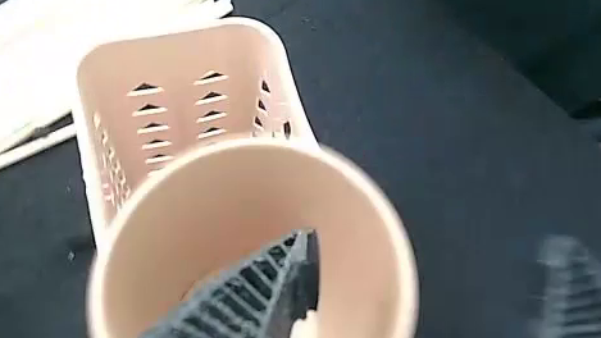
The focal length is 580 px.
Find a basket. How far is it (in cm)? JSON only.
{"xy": [171, 92], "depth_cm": 24.6}
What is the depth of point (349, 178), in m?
0.204
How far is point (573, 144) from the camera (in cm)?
41.7
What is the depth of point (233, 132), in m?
0.281
